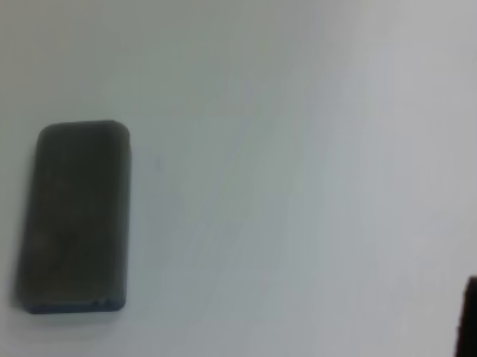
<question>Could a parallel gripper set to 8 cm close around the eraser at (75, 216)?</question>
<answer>yes</answer>
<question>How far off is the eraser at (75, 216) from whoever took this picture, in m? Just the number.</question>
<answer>0.344</answer>
